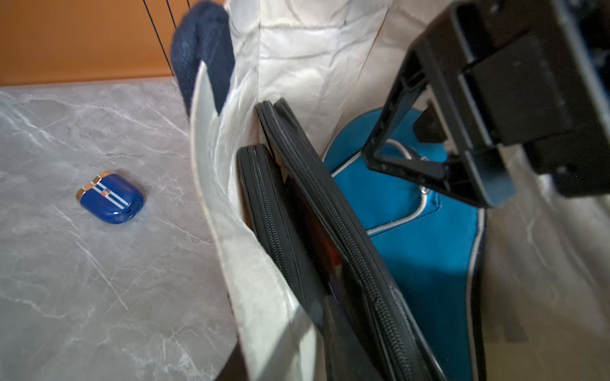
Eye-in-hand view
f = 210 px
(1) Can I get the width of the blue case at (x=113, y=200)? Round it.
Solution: Approximately 7 centimetres.
